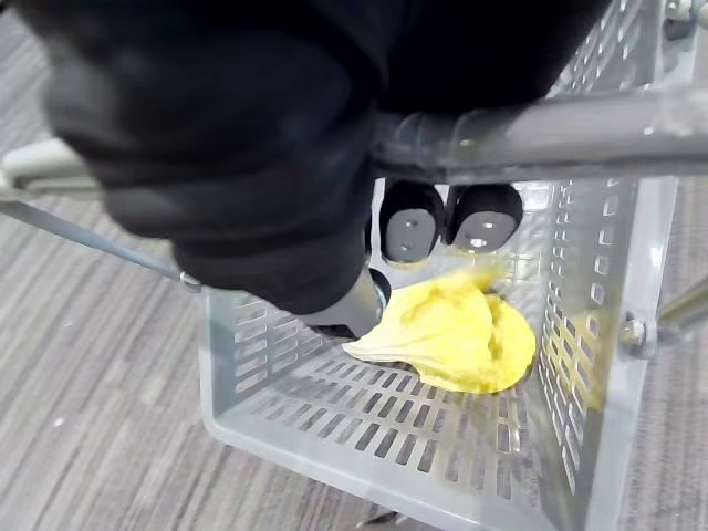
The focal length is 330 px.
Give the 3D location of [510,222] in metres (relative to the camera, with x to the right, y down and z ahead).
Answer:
(0.044, -0.015, 0.090)

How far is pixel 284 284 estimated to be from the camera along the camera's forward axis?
76mm

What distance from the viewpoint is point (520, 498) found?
0.196 metres

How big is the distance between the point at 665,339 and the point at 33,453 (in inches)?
42.03

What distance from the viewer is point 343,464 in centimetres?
21.7

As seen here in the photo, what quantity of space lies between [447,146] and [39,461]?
1032 mm

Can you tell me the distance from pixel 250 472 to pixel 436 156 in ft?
2.219

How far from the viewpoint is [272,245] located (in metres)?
0.066

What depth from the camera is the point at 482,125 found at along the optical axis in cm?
6.5

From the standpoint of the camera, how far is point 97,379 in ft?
2.497

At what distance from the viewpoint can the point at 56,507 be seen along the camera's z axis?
66.6 cm

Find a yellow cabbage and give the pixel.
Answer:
(453,333)

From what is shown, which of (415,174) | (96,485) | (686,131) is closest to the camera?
(686,131)

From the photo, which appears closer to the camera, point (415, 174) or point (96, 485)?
point (415, 174)

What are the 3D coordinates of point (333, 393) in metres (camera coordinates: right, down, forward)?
(-0.010, 0.098, 0.287)

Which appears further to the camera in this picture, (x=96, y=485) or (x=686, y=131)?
(x=96, y=485)

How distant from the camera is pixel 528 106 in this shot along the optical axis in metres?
0.062

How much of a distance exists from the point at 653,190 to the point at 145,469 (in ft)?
2.739
